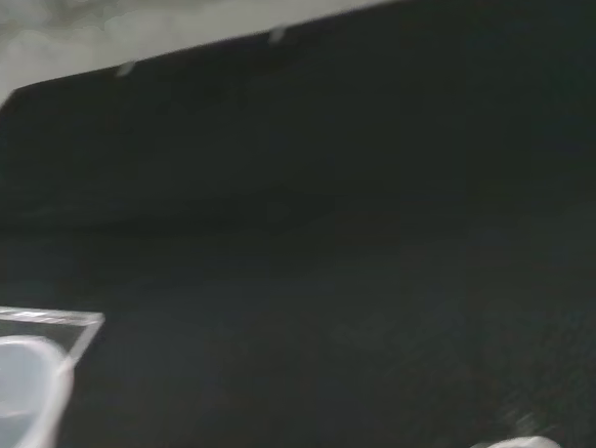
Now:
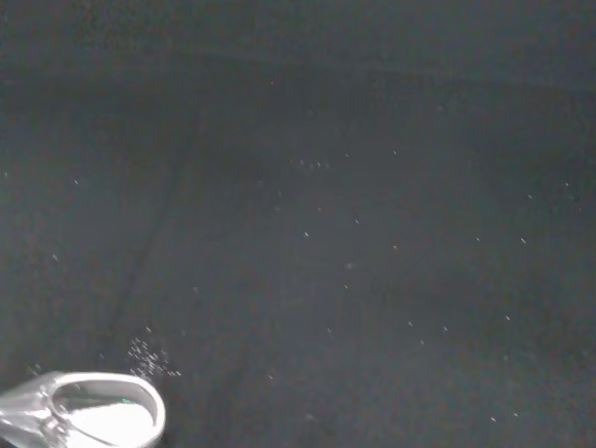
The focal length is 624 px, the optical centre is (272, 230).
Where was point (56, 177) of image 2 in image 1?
[375, 277]
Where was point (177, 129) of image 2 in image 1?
[449, 210]
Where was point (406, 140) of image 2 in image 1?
out of view
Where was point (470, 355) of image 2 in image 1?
out of view
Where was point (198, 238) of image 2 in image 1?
[514, 306]
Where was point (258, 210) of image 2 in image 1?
[555, 270]
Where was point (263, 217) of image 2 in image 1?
[563, 275]
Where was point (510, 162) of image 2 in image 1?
out of view
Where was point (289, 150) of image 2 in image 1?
[555, 205]
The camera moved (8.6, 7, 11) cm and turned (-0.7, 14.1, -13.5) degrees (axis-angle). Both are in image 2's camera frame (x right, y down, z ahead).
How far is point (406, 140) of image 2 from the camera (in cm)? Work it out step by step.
Match in image 1: out of view, so can't triangulate
Estimated depth ≈ 46.2 cm
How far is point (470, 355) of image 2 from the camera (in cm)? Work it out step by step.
Match in image 1: out of view, so can't triangulate
Estimated depth ≈ 31.7 cm
